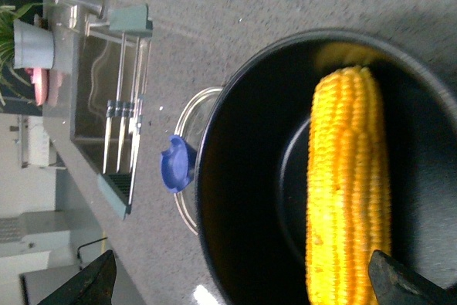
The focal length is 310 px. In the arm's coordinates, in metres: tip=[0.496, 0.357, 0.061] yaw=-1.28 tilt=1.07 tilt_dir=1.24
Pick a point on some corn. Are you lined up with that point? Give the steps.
Corn: pixel (347, 212)
Where the gripper would land if lowered straight down: (423, 232)
Offset right in the picture ≈ -0.021 m
Offset up in the picture ≈ 0.011 m
Picture right, in the arm's axes = (cos(yaw), sin(yaw)) = (cos(-1.28), sin(-1.28)) = (0.287, -0.958)
Picture up, in the arm's axes = (-sin(yaw), cos(yaw)) = (0.958, 0.287)
Move = offset right × picture right + offset up × picture up = -0.021 × (0.287, -0.958) + 0.011 × (0.958, 0.287) = (0.005, 0.023) m
Goal = tip + move = (0.496, 0.357) + (0.005, 0.023) = (0.501, 0.380) m
Distance to move = √(0.005² + 0.023²) = 0.024 m
Lined up (within 0.02 m)? 0.024 ≥ 0.02, so no
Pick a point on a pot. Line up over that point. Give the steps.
Pot: pixel (252, 160)
Where the gripper would land if lowered straight down: (423, 232)
Offset right in the picture ≈ -0.103 m
Offset up in the picture ≈ 0.047 m
Picture right, in the arm's axes = (cos(yaw), sin(yaw)) = (cos(-1.28), sin(-1.28)) = (0.287, -0.958)
Picture up, in the arm's axes = (-sin(yaw), cos(yaw)) = (0.958, 0.287)
Move = offset right × picture right + offset up × picture up = -0.103 × (0.287, -0.958) + 0.047 × (0.958, 0.287) = (0.015, 0.112) m
Goal = tip + move = (0.496, 0.357) + (0.015, 0.112) = (0.511, 0.469) m
Distance to move = √(0.015² + 0.112²) = 0.113 m
Lined up already (within 0.02 m)? 0.113 ≥ 0.02, so no
